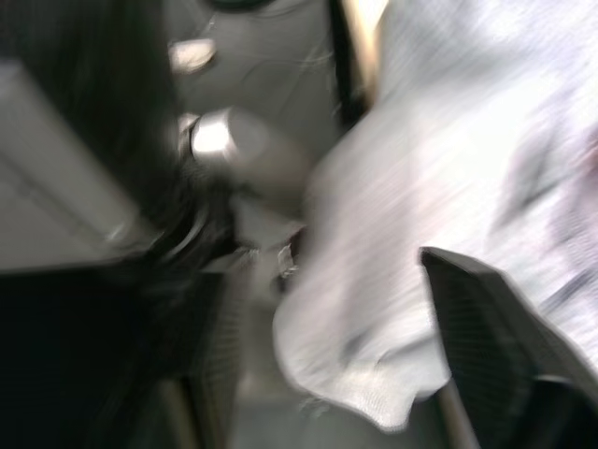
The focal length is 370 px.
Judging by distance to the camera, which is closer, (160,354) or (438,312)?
(160,354)

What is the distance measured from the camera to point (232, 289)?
8.1 cm

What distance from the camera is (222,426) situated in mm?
74

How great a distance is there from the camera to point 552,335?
6.6 centimetres

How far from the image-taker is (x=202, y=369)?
6.2 cm

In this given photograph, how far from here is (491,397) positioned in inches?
2.74

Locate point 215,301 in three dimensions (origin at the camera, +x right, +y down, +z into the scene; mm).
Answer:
(-16, 16, 76)

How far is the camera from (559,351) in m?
0.06

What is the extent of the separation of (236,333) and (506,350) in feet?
0.18

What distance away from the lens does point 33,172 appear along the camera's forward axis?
4.89 inches

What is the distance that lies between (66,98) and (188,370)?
0.10 m

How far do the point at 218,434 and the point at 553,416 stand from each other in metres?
0.06

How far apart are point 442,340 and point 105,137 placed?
0.413ft

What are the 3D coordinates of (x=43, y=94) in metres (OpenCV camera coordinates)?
(-0.078, -0.040, 0.113)

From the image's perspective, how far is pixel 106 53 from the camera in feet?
0.38

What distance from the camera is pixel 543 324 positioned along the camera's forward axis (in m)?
0.07

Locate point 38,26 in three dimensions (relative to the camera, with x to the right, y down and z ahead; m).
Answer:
(-0.072, -0.055, 0.102)

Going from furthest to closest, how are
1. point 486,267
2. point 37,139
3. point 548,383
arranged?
point 37,139
point 486,267
point 548,383

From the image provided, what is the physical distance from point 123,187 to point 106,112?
3.1cm

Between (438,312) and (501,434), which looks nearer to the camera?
(501,434)

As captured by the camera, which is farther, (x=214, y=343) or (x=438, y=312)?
(x=438, y=312)

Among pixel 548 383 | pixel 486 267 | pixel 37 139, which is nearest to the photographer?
pixel 548 383
